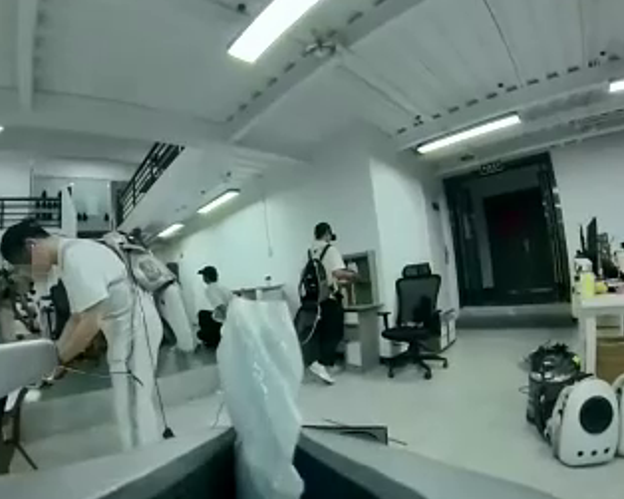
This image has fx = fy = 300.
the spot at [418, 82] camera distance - 110 in
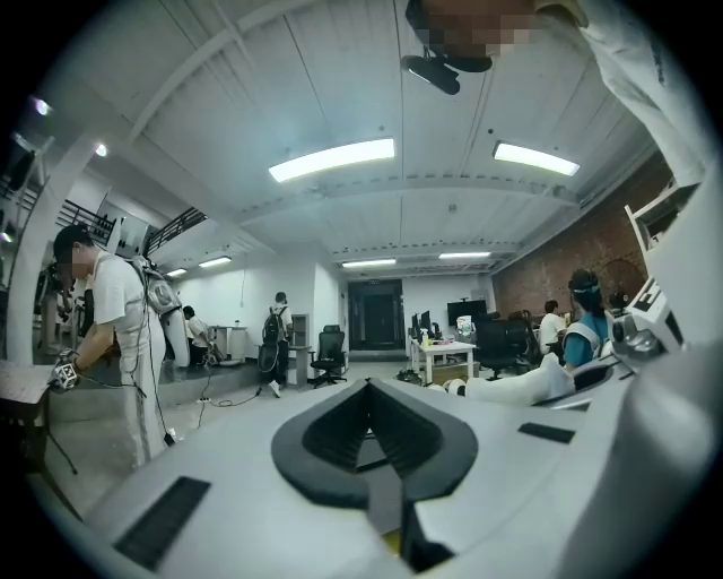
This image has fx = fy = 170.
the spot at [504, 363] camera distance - 72 in
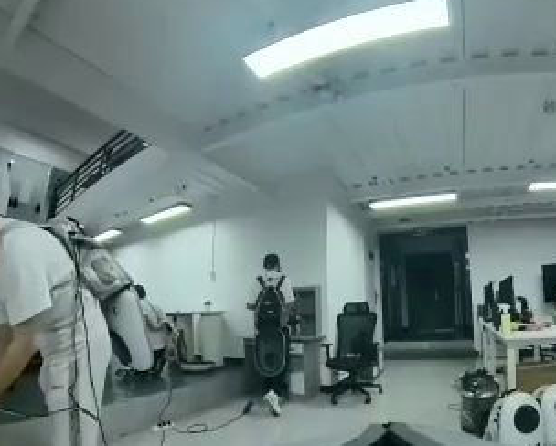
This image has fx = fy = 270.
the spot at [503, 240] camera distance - 140 in
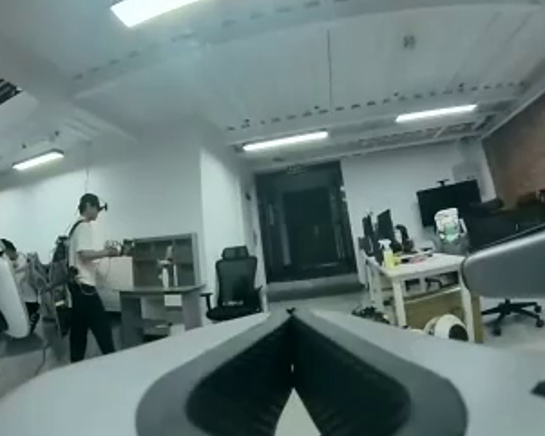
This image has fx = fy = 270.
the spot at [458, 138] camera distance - 169 in
